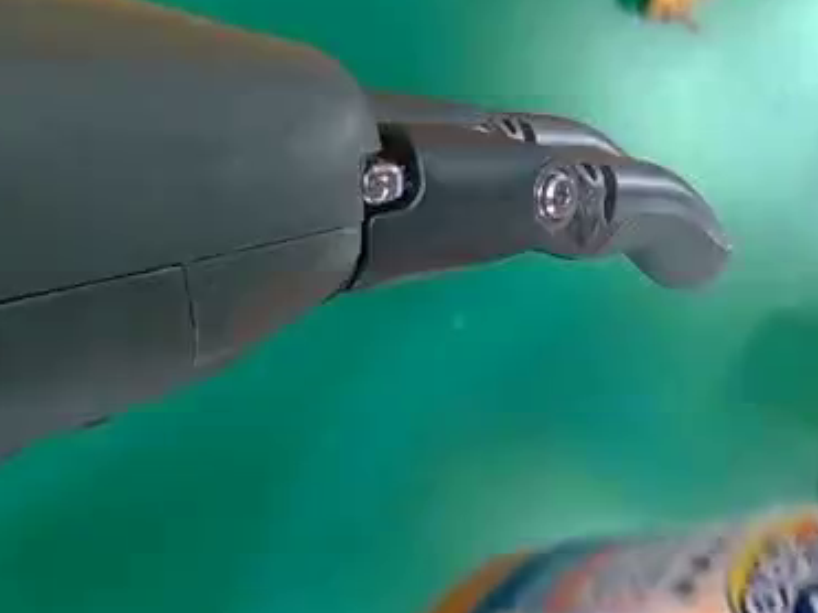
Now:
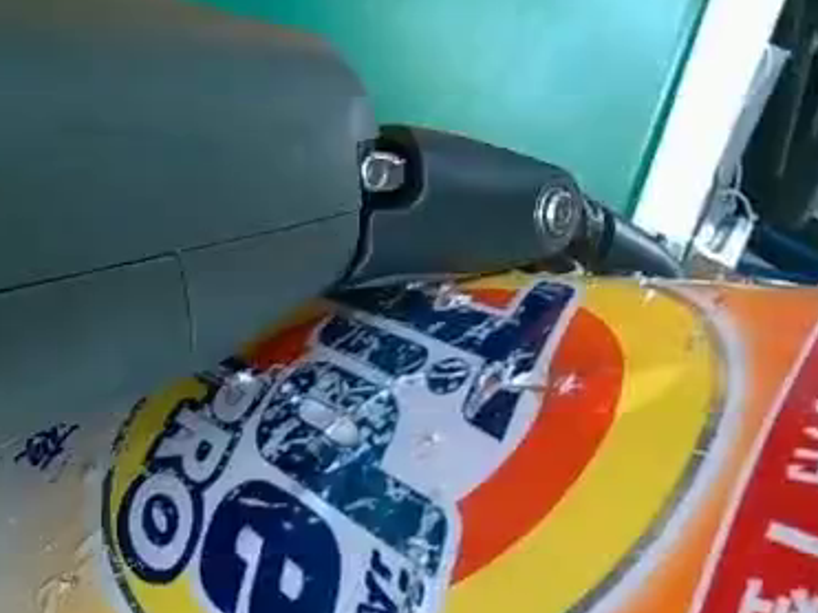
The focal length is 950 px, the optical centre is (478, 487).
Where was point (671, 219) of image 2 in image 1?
out of view
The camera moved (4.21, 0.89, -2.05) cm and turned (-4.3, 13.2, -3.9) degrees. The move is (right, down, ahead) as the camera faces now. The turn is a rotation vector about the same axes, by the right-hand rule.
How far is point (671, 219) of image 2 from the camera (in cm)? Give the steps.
Match in image 1: out of view, so can't triangulate
Estimated depth ≈ 93.6 cm
